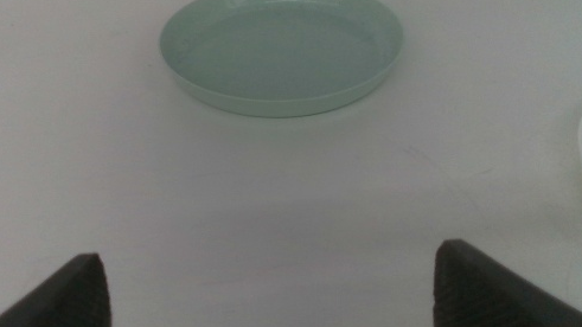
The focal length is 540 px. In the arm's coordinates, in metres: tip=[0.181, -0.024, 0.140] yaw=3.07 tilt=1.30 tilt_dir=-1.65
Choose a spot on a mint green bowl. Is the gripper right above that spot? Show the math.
Mint green bowl: pixel (282, 46)
Going straight down, the gripper lands: below the image
Error right in the image ~ 0.018 m
Error up in the image ~ 0.317 m
Image right, in the arm's axes = (cos(yaw), sin(yaw)) = (cos(3.07), sin(3.07)) = (-0.997, 0.072)
Image up, in the arm's axes = (-sin(yaw), cos(yaw)) = (-0.072, -0.997)
Move = error right * image right + error up * image up = 0.018 * (-0.997, 0.072) + 0.317 * (-0.072, -0.997) = (-0.041, -0.315) m
Goal = tip + move = (0.181, -0.024) + (-0.041, -0.315) = (0.140, -0.339) m
Length of the move = sqrt((-0.041)**2 + (-0.315)**2) = 0.318 m
Lined up (within 0.02 m)? 0.318 >= 0.02, so no
